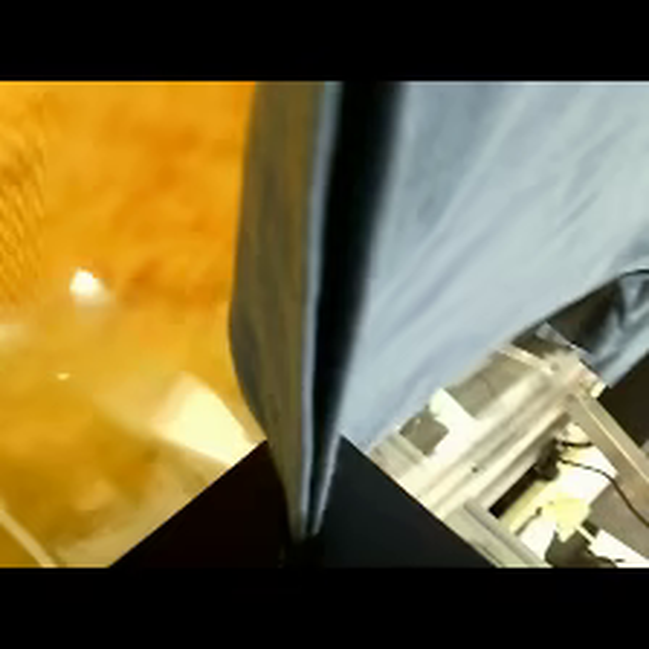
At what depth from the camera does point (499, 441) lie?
0.52 meters

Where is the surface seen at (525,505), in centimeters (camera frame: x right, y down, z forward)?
(24.0, 18.3, 74.9)

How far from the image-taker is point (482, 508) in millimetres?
484

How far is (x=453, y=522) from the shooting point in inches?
18.59

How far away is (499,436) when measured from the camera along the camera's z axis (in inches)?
20.42

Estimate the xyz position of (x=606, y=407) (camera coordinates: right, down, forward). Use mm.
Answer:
(319, 75, 730)

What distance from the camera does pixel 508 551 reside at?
18.27 inches

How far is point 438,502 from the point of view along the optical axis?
0.47 m

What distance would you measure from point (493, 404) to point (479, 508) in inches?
3.11

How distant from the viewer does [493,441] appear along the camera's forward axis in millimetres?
513

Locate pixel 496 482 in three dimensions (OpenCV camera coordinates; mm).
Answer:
(184, 139, 659)

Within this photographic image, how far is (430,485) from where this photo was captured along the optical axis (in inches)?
17.70

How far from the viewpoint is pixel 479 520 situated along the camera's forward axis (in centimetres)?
47.5
